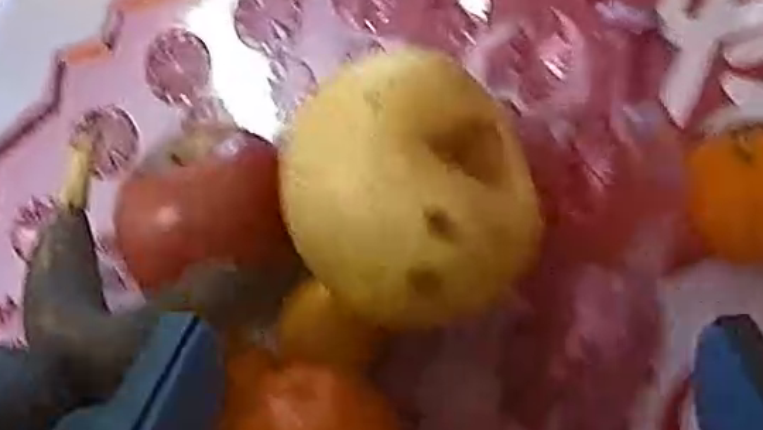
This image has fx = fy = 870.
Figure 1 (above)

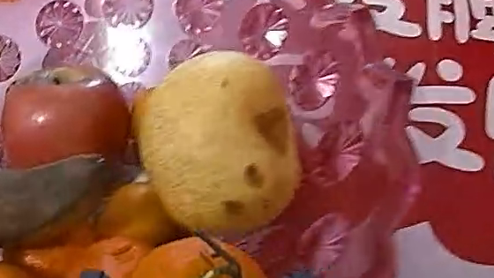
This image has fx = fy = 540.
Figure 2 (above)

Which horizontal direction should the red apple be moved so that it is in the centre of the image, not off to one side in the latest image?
Right.
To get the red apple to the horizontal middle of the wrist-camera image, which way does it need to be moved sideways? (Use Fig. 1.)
Right.
